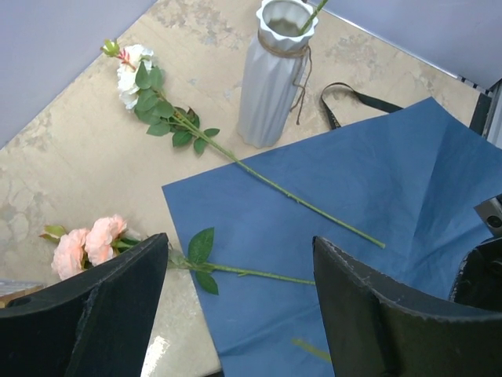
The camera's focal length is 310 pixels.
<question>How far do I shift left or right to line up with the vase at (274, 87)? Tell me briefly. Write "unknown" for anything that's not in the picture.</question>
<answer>Best guess: 3.4 cm to the right.</answer>
